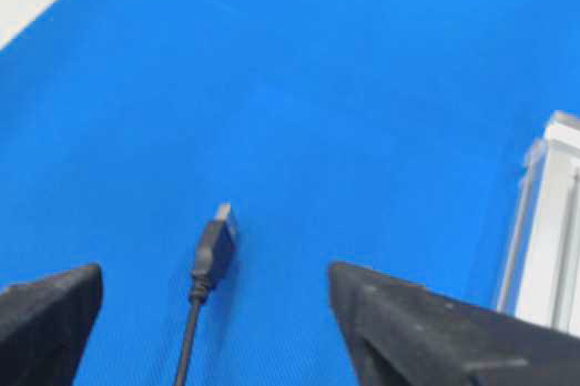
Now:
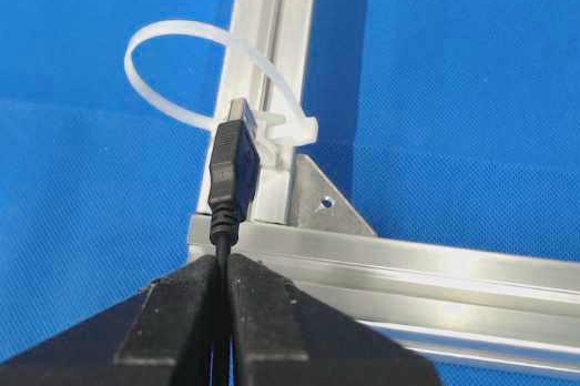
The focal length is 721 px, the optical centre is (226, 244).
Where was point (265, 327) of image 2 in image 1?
on the gripper
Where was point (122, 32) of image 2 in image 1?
out of view
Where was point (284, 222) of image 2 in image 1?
out of view
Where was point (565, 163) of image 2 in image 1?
out of view
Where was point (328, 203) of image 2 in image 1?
out of view
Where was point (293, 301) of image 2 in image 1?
on the gripper
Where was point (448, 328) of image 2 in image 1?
out of view
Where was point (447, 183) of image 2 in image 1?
out of view
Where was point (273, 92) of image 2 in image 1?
out of view
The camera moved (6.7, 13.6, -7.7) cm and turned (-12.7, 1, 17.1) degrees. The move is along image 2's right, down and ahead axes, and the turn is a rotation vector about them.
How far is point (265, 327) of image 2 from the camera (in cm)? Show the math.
Same point in image 1: it moves with the camera, so can't triangulate
Depth ≈ 9.8 cm
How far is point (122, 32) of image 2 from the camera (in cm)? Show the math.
Same point in image 1: out of view, so can't triangulate
Depth ≈ 30.5 cm
